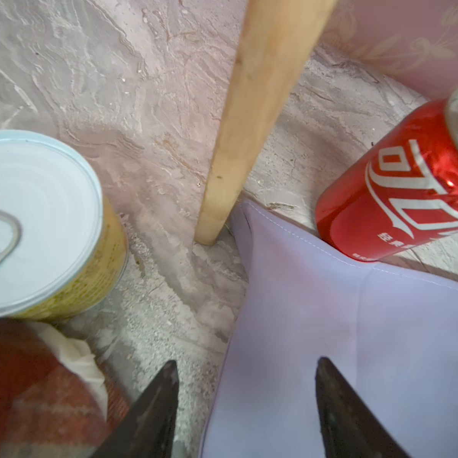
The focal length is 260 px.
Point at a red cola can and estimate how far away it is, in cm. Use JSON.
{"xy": [453, 167], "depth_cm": 11.2}
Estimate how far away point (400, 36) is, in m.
0.284
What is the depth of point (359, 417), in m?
0.066
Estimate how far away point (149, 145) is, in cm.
19.7
